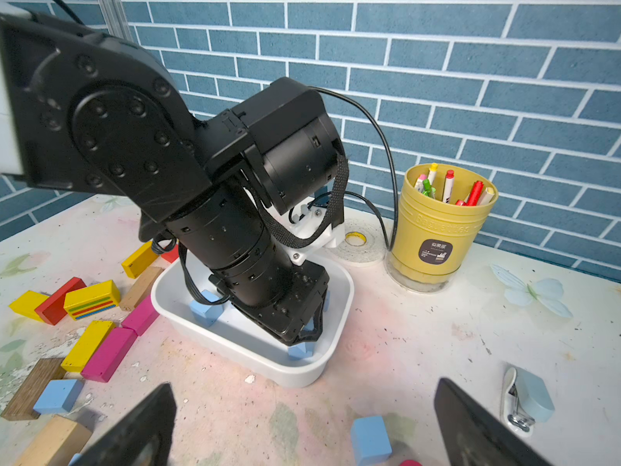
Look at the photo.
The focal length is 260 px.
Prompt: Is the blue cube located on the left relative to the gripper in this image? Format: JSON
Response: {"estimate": false}

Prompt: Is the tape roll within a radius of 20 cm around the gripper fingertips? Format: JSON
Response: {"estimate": false}

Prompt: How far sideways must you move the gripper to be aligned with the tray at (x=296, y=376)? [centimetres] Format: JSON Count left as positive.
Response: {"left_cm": 0.4}

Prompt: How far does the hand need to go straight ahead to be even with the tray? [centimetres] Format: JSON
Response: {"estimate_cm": 12.4}

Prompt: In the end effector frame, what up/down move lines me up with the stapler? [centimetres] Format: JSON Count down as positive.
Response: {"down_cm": 16.4}

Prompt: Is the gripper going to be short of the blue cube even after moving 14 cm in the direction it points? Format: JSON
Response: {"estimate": false}

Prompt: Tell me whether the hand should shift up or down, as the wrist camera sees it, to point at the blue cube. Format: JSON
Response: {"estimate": "down"}

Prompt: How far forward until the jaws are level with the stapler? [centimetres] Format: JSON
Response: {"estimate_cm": 11.1}

